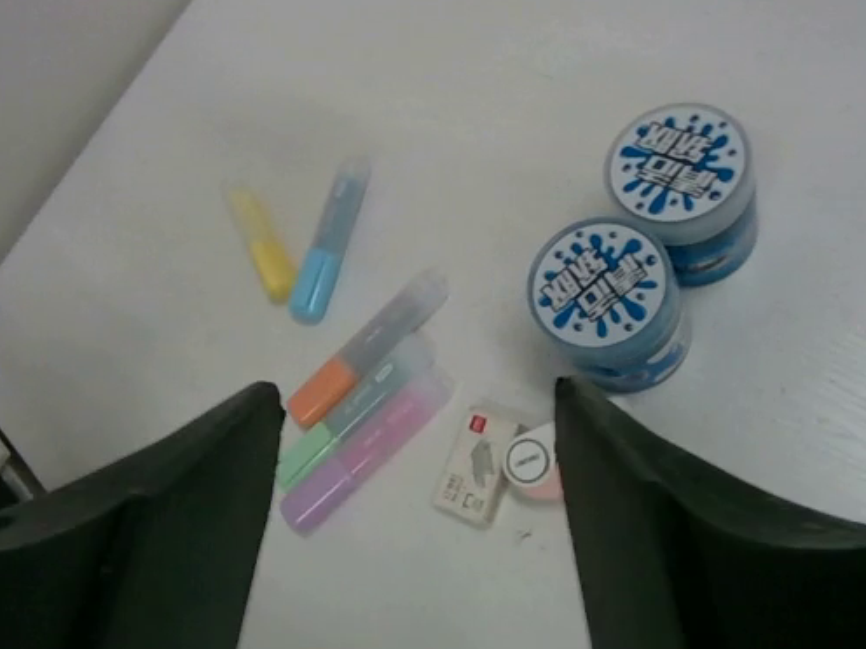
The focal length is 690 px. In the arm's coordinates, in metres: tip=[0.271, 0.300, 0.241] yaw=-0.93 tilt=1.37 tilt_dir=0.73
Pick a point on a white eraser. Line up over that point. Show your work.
White eraser: at (474, 464)
Going straight down, the gripper lands at: (619, 533)
Offset right in the image ≈ -0.071 m
Offset up in the image ≈ 0.039 m
Image right, in the arm's axes = (cos(yaw), sin(yaw)) = (cos(-0.93), sin(-0.93)) = (0.598, -0.802)
Image up, in the arm's axes = (-sin(yaw), cos(yaw)) = (0.802, 0.598)
Move = offset right × image right + offset up × image up = -0.071 × (0.598, -0.802) + 0.039 × (0.802, 0.598) = (-0.011, 0.080) m
New position = tip + move = (0.271, 0.300) + (-0.011, 0.080) = (0.260, 0.380) m
Distance to move = √((-0.011)² + 0.080²) = 0.081 m
Lined up before moving (within 0.02 m)? 0.081 ≥ 0.02, so no
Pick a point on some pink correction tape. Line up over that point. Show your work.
Pink correction tape: at (538, 464)
Going straight down, the gripper lands at: (619, 533)
Offset right in the image ≈ -0.035 m
Offset up in the image ≈ 0.035 m
Image right, in the arm's axes = (cos(yaw), sin(yaw)) = (cos(-0.93), sin(-0.93)) = (0.598, -0.802)
Image up, in the arm's axes = (-sin(yaw), cos(yaw)) = (0.802, 0.598)
Move = offset right × image right + offset up × image up = -0.035 × (0.598, -0.802) + 0.035 × (0.802, 0.598) = (0.007, 0.049) m
New position = tip + move = (0.271, 0.300) + (0.007, 0.049) = (0.278, 0.349) m
Distance to move = √(0.007² + 0.049²) = 0.049 m
Lined up before moving (within 0.02 m)? 0.049 ≥ 0.02, so no
